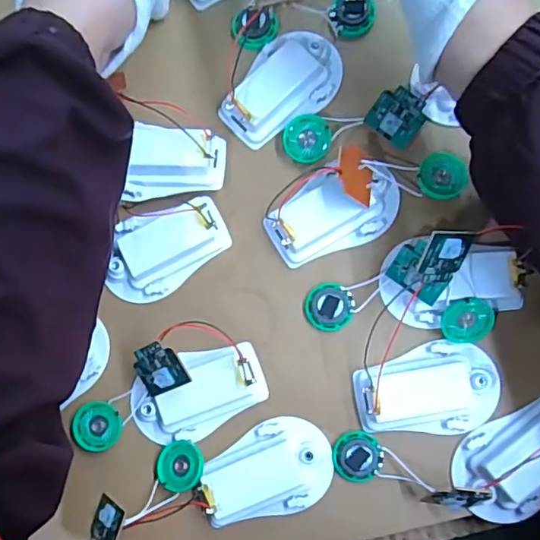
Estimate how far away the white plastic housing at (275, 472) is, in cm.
31.3
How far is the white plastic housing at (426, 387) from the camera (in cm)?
31.2
